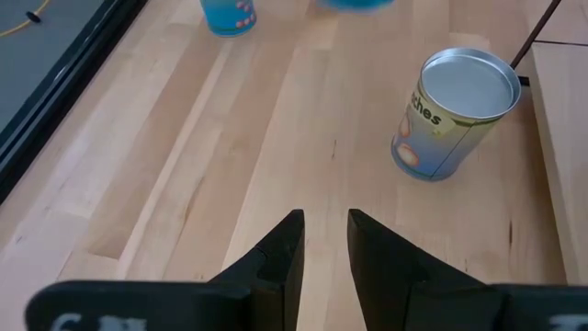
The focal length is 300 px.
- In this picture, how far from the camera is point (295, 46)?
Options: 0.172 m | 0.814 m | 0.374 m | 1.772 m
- 0.374 m
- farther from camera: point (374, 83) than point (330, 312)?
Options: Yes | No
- Yes
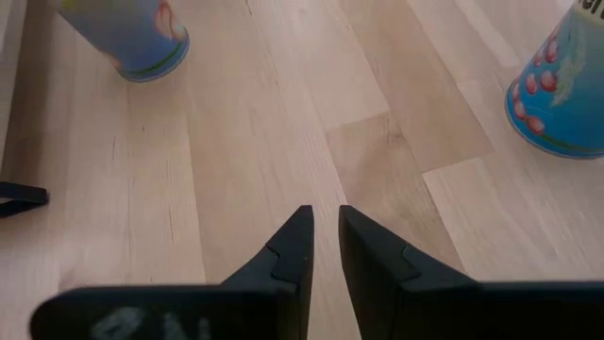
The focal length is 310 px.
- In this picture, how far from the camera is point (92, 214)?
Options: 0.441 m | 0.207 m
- 0.207 m
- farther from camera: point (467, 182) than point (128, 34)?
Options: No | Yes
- No
